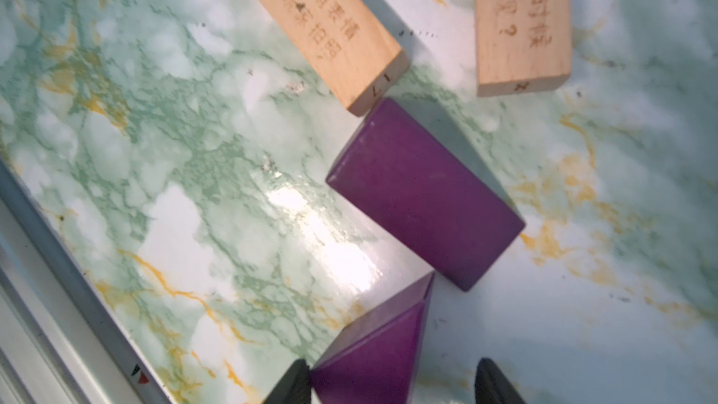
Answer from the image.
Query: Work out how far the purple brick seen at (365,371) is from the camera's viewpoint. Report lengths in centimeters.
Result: Approximately 8.6 cm.
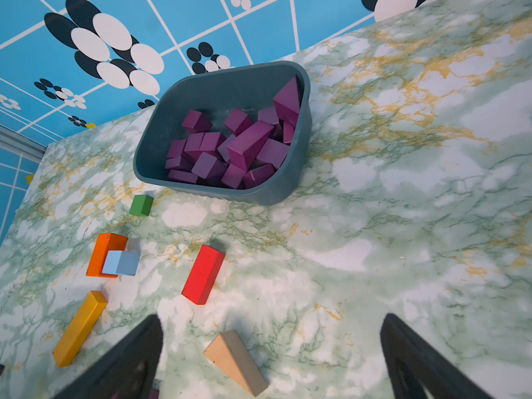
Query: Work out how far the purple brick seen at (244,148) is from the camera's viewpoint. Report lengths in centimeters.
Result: Approximately 26.2 cm.
